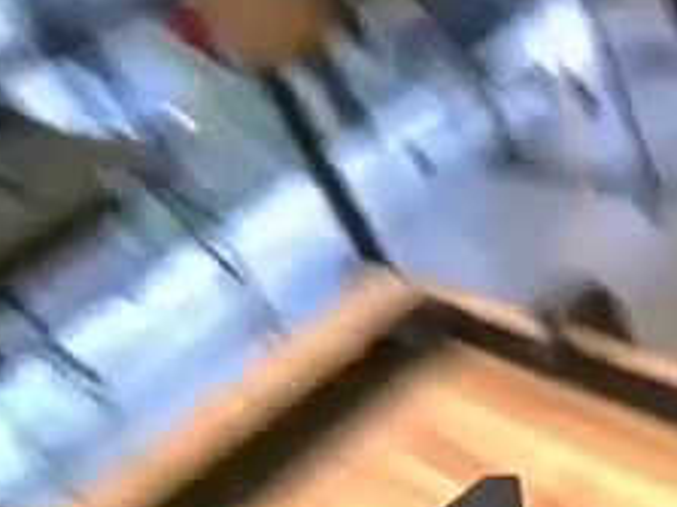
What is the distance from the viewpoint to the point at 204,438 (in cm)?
77.6

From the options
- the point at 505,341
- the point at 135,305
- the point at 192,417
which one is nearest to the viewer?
the point at 505,341

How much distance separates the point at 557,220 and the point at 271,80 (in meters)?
0.887

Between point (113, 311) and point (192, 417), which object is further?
point (113, 311)

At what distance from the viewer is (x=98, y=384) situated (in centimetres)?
318.9

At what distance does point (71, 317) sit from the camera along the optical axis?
359.9cm

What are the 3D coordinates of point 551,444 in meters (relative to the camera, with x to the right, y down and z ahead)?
(0.127, 0.115, 0.581)

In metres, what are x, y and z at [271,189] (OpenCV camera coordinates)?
(-0.206, -0.217, 3.661)

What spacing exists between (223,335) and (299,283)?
270mm

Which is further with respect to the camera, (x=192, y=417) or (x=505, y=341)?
(x=192, y=417)

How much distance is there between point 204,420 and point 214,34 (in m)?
1.730

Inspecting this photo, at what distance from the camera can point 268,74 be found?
244.5 cm

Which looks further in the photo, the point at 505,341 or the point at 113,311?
the point at 113,311

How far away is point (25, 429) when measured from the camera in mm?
3101

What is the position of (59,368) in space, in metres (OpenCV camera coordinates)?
(-0.827, 0.368, 3.346)

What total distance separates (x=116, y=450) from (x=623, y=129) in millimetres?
1779

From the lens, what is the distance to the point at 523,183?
3166 mm

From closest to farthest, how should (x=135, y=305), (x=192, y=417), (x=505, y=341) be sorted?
(x=505, y=341) < (x=192, y=417) < (x=135, y=305)

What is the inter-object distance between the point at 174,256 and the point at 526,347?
3066mm

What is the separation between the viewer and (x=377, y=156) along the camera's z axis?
3.715 meters

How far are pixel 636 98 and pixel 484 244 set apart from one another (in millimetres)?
918

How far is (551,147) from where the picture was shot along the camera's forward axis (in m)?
3.298

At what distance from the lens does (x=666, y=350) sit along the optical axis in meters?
2.053
